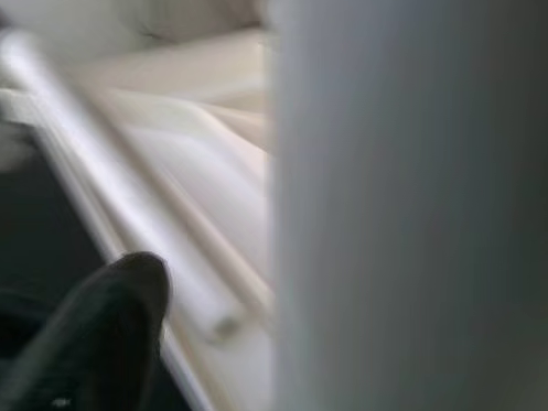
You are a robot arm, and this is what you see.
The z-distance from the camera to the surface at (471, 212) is 7.5 centimeters.
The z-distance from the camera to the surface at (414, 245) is 8.2 centimeters.
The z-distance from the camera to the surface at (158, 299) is 8.4 centimeters.
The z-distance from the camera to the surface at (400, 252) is 8.4 centimeters.
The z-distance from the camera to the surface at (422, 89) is 7.3 centimeters.
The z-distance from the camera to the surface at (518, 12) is 6.7 centimeters.
